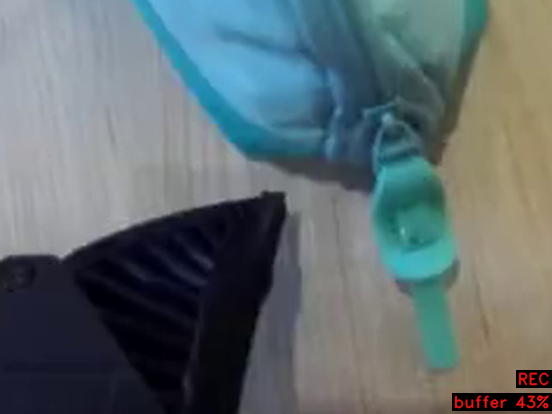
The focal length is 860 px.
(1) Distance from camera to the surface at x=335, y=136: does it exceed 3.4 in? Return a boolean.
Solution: true
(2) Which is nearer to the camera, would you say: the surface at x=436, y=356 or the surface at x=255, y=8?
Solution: the surface at x=255, y=8
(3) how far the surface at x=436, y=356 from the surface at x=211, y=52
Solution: around 3.7 in
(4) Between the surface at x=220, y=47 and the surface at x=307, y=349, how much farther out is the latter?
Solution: around 1.3 in
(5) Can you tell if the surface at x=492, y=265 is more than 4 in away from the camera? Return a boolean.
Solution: true
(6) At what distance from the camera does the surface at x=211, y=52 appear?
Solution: around 7.7 in
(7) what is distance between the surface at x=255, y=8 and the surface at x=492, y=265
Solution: around 3.8 in
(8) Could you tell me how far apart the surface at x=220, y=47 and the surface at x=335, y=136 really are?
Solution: around 1.3 in
